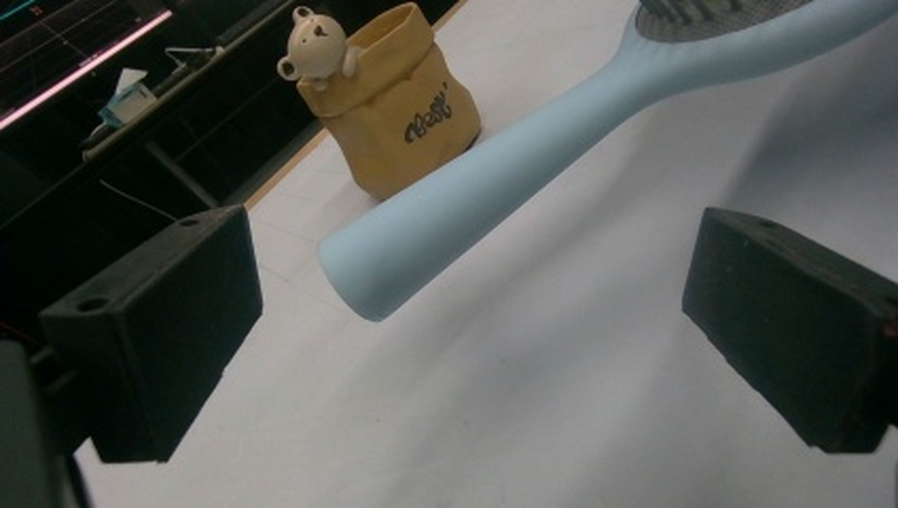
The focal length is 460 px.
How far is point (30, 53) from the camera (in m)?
1.199
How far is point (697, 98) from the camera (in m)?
0.197
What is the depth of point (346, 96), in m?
0.223
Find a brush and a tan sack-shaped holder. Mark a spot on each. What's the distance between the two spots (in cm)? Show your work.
Brush: at (699, 43), depth ≈ 11.0 cm
Tan sack-shaped holder: at (397, 113), depth ≈ 23.2 cm
Difference across the image ≈ 9.0 cm
Depth difference = 23.2 − 11.0 = 12.2 cm
Total distance = √(difference across the image² + depth difference²) = √(9.0² + 12.2²) = 15.2 cm
